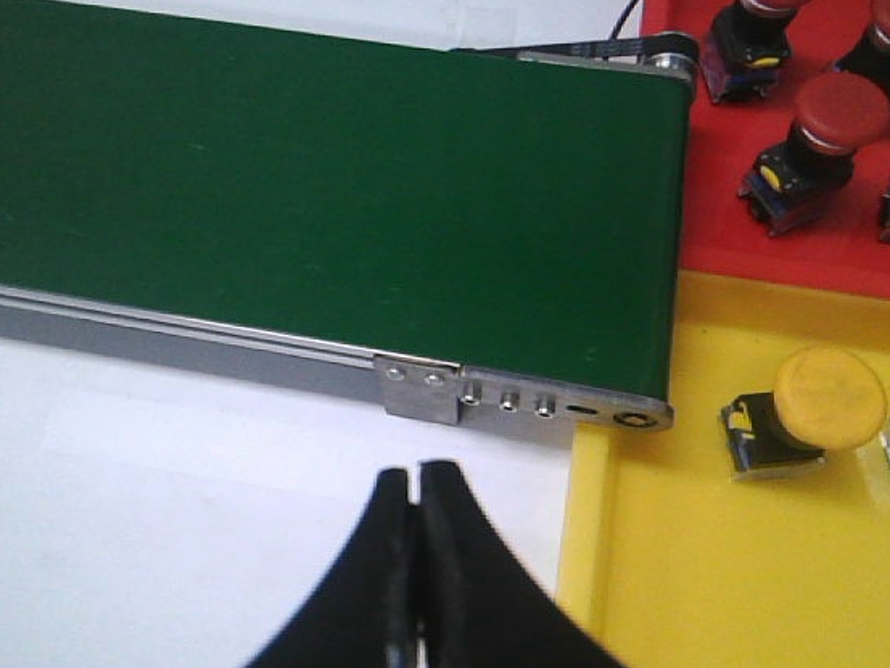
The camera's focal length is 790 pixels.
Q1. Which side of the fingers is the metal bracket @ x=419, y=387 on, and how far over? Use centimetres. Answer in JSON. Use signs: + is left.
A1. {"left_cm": 0.1}

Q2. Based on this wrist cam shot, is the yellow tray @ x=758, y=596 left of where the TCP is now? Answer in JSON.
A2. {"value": false}

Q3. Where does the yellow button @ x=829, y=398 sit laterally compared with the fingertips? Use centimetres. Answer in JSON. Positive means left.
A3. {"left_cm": -14.3}

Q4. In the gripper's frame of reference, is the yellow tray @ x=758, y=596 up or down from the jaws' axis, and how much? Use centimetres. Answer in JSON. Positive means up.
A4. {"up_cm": -15.2}

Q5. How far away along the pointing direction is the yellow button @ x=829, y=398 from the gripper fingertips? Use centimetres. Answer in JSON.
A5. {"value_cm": 15.6}

